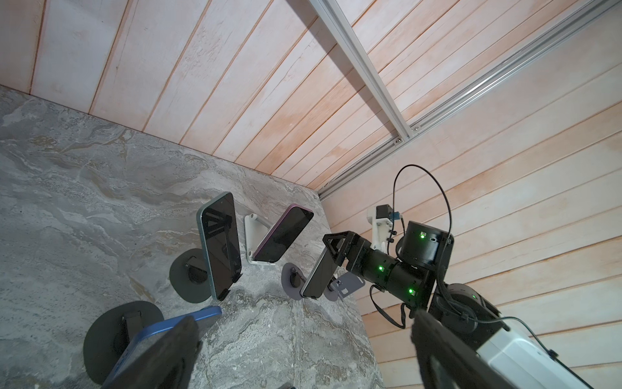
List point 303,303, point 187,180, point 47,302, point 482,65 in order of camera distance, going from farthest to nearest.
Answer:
point 482,65 → point 303,303 → point 187,180 → point 47,302

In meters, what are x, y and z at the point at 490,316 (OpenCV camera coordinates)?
(0.247, 0.143, 0.290)

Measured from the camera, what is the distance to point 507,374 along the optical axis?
0.902 ft

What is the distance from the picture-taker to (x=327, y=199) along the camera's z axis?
0.921 m

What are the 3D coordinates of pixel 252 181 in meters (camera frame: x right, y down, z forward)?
(-0.144, -0.050, 0.602)

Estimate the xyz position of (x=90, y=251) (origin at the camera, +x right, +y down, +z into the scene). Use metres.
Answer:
(-0.282, 0.061, 0.287)

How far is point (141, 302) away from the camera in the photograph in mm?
300

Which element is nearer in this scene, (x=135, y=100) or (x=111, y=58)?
(x=111, y=58)

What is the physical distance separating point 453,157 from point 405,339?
546mm

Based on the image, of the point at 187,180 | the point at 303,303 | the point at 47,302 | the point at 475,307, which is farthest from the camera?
the point at 303,303

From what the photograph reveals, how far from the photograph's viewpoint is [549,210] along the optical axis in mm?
536

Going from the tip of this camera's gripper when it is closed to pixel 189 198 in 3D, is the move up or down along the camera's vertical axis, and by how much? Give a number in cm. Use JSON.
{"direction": "up", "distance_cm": 5.6}

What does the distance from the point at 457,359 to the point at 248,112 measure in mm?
513

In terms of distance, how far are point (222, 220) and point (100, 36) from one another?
29.4 centimetres

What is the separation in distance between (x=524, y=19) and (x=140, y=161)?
2.897 feet

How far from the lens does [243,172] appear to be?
1.934 feet

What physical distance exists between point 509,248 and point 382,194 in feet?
1.188

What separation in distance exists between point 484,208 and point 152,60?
824 millimetres

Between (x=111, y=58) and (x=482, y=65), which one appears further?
(x=482, y=65)

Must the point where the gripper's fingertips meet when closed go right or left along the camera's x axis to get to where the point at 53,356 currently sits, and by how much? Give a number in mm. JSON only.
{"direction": "left", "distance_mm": 263}

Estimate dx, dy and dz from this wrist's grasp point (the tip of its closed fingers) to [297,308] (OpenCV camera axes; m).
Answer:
(-0.017, 0.184, 0.417)

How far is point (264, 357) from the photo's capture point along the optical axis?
1.310ft

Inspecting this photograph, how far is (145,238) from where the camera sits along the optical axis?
13.47 inches

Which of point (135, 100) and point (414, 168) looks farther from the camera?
point (414, 168)

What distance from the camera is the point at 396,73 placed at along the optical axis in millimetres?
534

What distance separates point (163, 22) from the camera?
317mm

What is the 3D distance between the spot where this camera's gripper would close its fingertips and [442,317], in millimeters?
306
